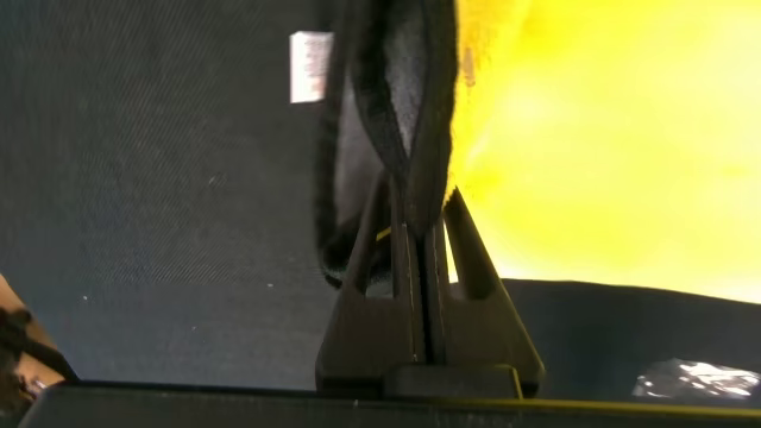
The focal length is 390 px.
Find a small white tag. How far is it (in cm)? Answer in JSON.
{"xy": [312, 65], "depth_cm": 16.2}
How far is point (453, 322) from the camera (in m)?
0.09
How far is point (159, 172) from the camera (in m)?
0.20
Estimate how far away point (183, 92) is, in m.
0.17
